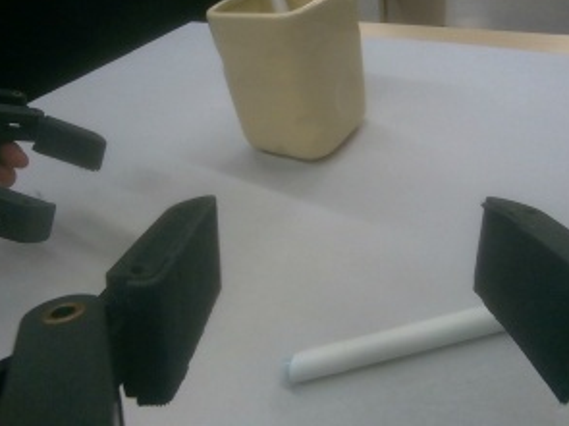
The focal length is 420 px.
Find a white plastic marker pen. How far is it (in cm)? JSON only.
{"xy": [326, 361], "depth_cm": 18.6}
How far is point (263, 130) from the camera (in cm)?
31.2
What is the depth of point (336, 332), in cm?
20.6
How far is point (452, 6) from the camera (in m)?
1.785
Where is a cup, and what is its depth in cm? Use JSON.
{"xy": [288, 51], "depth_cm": 25.6}
